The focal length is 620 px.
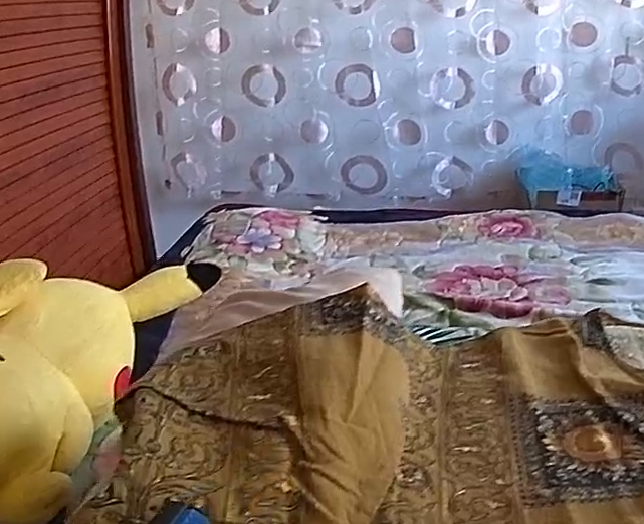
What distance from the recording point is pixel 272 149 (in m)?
2.15

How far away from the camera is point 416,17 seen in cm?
193.1

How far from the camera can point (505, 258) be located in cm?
125.5

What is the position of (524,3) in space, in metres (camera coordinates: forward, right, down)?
(1.862, 0.624, -0.876)

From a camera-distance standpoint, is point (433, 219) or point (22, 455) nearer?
point (22, 455)

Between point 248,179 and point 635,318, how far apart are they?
1513 millimetres

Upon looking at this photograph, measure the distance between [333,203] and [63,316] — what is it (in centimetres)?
155.9

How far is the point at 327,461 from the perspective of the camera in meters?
0.28

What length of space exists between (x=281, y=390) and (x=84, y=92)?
3.179ft

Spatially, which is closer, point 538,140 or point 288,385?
point 288,385

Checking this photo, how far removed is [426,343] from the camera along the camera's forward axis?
16.36 inches

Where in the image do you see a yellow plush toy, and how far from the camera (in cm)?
[3, 396], 54.0 cm

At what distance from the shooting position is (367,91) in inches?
80.23

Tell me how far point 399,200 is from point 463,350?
177.2 cm

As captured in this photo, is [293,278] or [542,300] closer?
[542,300]

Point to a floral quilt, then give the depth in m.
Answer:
(503, 266), 1.235 m

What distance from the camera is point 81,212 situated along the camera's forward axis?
1094 millimetres

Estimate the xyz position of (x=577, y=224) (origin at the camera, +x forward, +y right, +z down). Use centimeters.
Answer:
(136.8, 59.1, -9.6)

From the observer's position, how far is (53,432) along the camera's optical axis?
565mm
